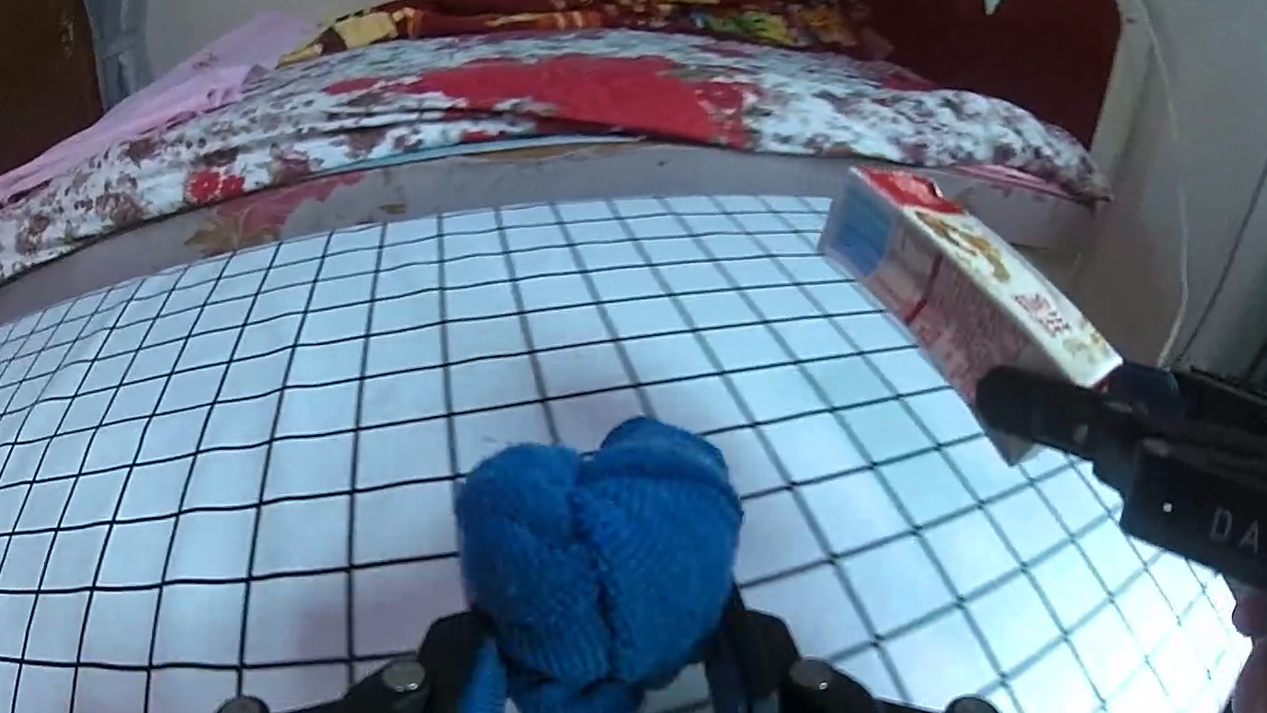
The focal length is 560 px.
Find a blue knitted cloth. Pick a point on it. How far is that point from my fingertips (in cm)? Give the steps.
Where the fingertips would meet: pixel (603, 573), depth ≈ 13.1 cm
Blue knitted cloth: pixel (599, 562), depth ≈ 8.1 cm
Ahead = object depth - fingertip depth = 8.1 - 13.1 = -5.0 cm
Right of the fingertips ≈ 0.0 cm
Down from the fingertips ≈ -1.5 cm
Straight-line distance = sqrt(ahead^2 + right^2 + down^2) = sqrt((-5.0)^2 + 0.0^2 + (-1.5)^2) = 5.2 cm
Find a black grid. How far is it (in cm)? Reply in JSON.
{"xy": [175, 491], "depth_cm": 21.0}
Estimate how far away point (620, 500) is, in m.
0.085
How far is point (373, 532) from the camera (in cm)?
20.6
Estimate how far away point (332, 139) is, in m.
0.406
